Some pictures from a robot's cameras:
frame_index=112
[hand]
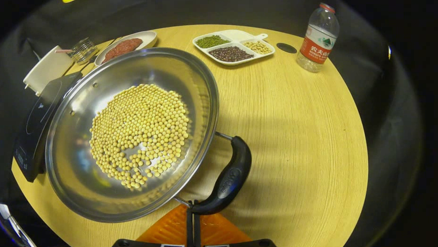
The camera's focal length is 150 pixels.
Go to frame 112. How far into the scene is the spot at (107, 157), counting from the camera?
Approximately 6.8 inches.
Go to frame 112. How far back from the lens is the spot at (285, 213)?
Maybe 5.6 inches.
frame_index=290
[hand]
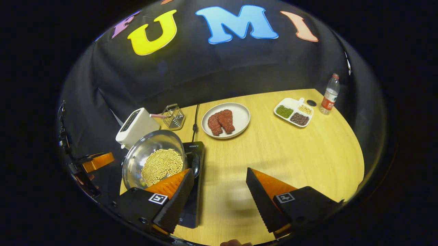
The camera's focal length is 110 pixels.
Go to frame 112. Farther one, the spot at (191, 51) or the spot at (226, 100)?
Probably the spot at (191, 51).
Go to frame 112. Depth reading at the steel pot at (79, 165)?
6.0 inches from the camera.
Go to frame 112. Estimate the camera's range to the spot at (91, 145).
Looks like 7.1 inches.
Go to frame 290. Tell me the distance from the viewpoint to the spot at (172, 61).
17.0 inches.
